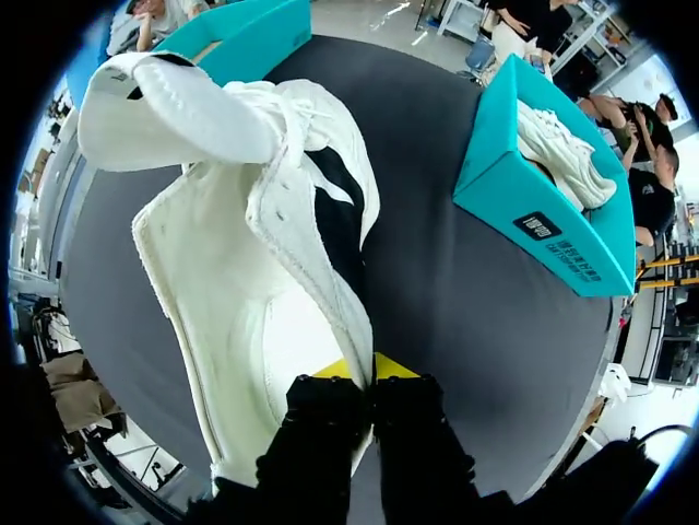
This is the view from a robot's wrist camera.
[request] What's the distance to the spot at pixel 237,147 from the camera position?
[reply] 0.066 meters
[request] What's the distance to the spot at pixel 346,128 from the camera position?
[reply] 0.137 meters
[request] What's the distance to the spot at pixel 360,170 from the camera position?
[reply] 0.144 meters
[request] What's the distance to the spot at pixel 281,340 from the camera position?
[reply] 0.149 meters
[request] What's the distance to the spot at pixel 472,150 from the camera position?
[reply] 0.280 meters
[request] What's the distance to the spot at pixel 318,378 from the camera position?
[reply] 0.084 meters
